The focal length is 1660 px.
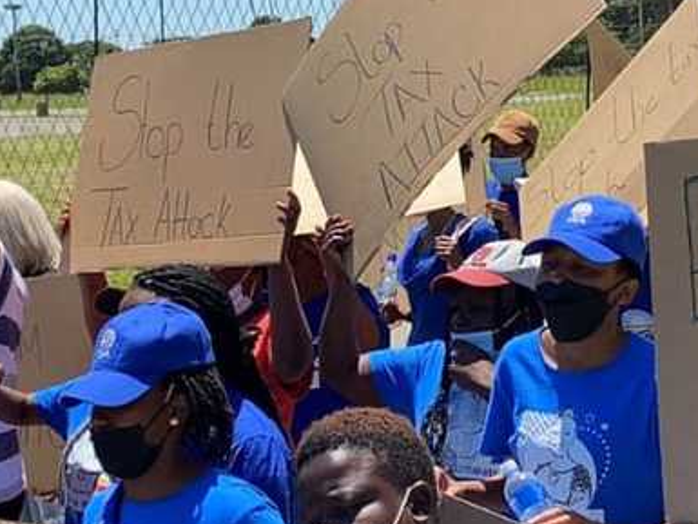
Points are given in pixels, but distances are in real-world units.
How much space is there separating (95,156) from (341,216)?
124 cm

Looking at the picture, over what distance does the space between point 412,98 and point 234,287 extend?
1259 mm

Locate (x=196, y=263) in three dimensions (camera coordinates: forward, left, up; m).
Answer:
(5.11, 0.47, -0.01)

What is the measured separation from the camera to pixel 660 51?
5.61m

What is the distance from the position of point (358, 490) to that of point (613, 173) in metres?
2.98

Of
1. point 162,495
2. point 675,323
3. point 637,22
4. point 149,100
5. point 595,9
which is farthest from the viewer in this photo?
point 637,22

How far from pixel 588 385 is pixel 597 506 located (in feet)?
0.86

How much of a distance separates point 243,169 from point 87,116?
817mm

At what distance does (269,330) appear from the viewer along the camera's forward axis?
4.90 metres

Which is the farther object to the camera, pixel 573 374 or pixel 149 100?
pixel 149 100

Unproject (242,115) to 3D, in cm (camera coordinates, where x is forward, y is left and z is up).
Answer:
(496, 32, 44)

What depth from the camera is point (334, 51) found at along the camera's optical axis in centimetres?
453

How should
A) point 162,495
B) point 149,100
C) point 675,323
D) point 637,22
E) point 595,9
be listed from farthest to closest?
point 637,22
point 149,100
point 595,9
point 162,495
point 675,323

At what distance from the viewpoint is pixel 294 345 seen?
4.71m

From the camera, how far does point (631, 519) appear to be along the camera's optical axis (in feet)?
11.4

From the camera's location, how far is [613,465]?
3463mm

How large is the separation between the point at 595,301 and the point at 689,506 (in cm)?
137

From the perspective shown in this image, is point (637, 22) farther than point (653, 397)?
Yes

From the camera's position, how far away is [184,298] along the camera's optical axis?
407 centimetres

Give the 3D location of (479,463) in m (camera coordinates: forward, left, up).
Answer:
(4.35, -0.34, -0.53)

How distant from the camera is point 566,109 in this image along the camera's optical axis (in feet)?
50.0

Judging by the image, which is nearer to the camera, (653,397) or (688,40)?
(653,397)

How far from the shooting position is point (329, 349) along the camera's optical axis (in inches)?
185
